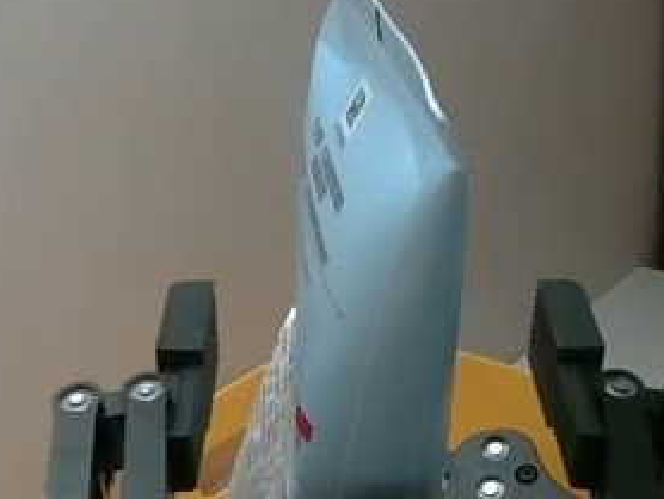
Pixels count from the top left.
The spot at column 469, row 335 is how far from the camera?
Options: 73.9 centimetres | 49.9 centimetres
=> 73.9 centimetres
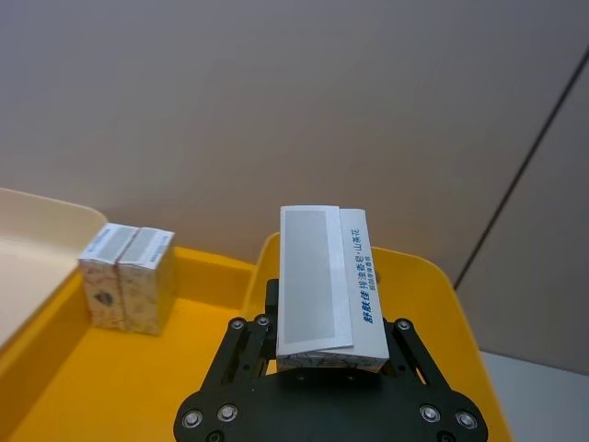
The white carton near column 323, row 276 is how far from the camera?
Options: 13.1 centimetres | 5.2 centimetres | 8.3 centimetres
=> 13.1 centimetres
